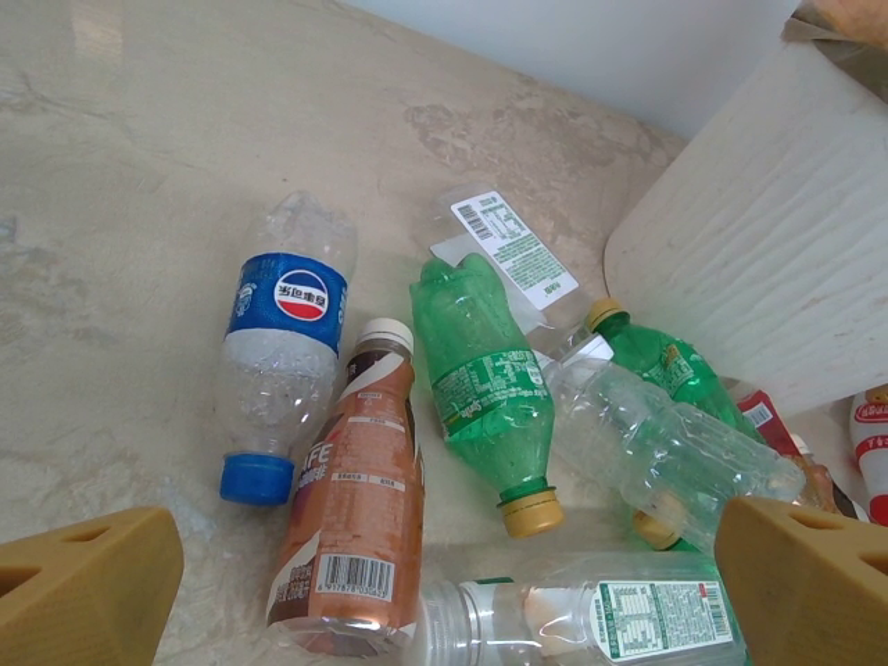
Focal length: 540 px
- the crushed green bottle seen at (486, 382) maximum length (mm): 154
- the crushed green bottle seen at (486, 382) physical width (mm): 63
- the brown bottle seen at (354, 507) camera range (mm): 214
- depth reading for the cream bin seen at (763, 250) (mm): 331
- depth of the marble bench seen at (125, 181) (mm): 317
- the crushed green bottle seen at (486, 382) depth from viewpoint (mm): 279
